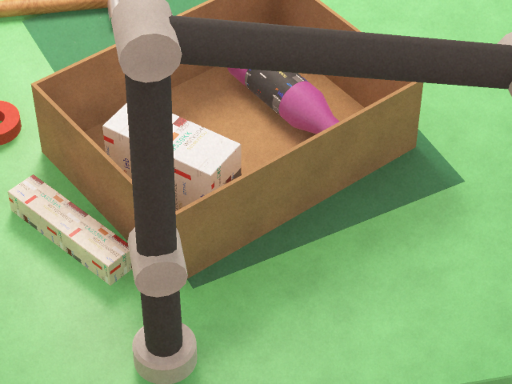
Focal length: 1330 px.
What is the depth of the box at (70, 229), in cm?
167.8
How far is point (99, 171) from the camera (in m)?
1.628
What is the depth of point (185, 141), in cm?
163.7
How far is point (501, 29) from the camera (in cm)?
195.4
